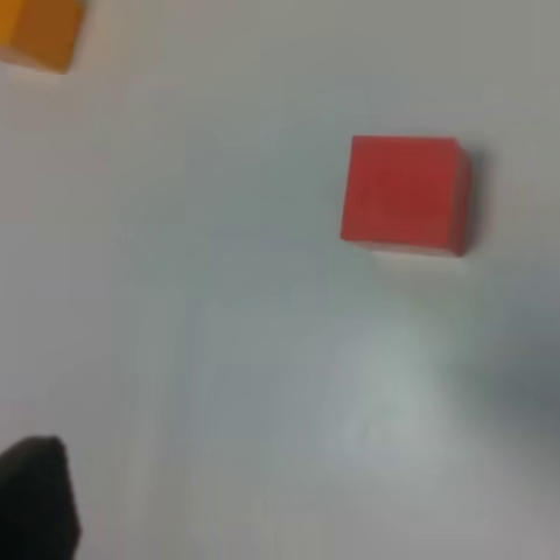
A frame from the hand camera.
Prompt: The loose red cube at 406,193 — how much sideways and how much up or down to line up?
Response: Lining the jaws up with the loose red cube at 406,193 requires a translation of 2.3 cm right and 0.6 cm up.

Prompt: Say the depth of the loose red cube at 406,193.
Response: The depth of the loose red cube at 406,193 is 25.9 cm.

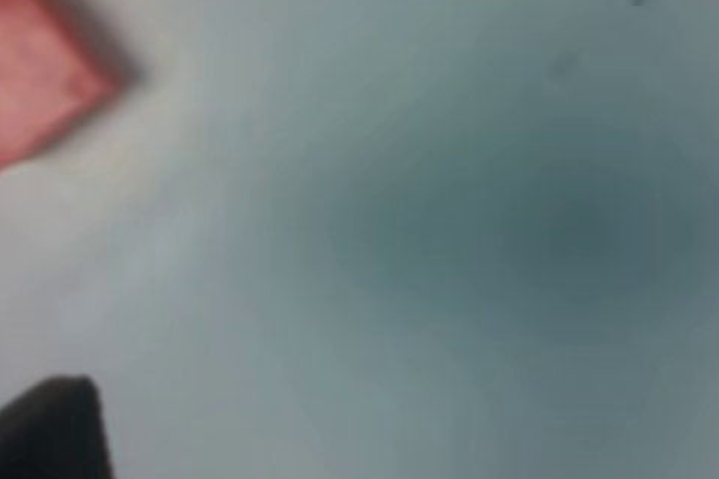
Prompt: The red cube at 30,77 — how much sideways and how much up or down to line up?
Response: Lining the jaws up with the red cube at 30,77 requires a translation of 11.8 cm left and 0.3 cm up.

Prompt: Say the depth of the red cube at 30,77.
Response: The depth of the red cube at 30,77 is 25.5 cm.

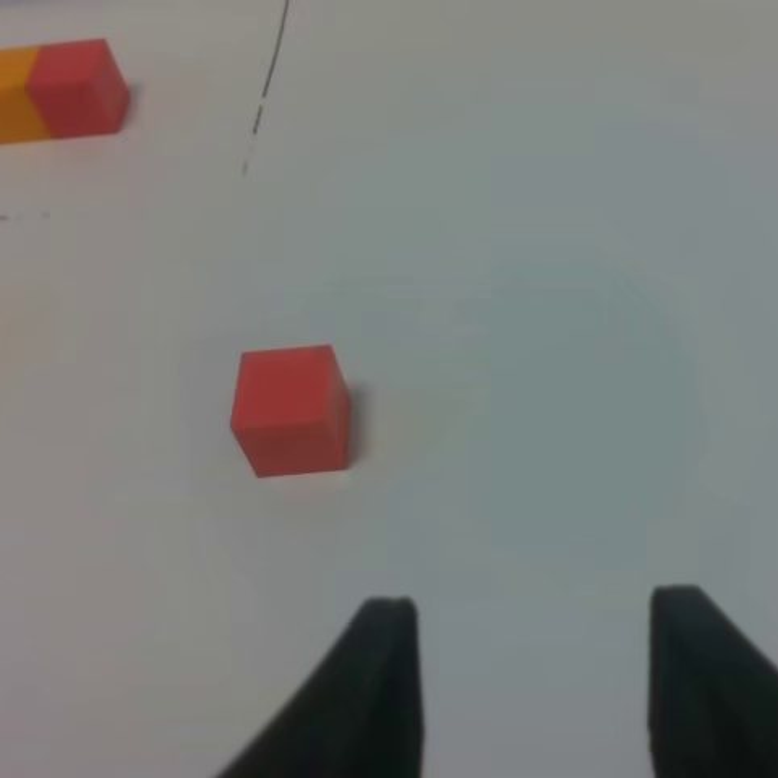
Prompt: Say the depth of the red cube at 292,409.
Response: The depth of the red cube at 292,409 is 37.9 cm.

